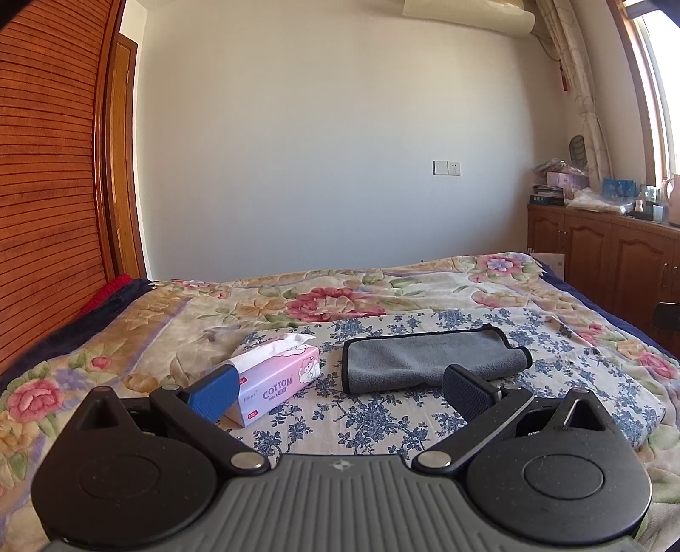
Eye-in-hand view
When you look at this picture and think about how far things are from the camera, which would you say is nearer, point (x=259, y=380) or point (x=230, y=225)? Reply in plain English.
Between point (x=259, y=380) and point (x=230, y=225), the lens is nearest to point (x=259, y=380).
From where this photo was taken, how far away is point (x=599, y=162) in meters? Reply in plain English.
The distance between the lens and point (x=599, y=162) is 1.29 metres.
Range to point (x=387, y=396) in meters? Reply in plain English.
The image puts point (x=387, y=396) at a depth of 0.43 metres.
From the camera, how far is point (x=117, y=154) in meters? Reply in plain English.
The depth at point (x=117, y=154) is 1.45 metres.
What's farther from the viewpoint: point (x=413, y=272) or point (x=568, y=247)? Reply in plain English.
Ranking point (x=413, y=272) and point (x=568, y=247) by depth, the farther comes out as point (x=568, y=247).
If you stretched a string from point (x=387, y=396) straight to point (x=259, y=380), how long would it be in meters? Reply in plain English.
The real-world distance between point (x=387, y=396) and point (x=259, y=380) is approximately 0.18 metres.
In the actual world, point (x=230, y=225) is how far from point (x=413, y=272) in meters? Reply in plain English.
Point (x=413, y=272) lies at a distance from point (x=230, y=225) of about 1.25 metres.
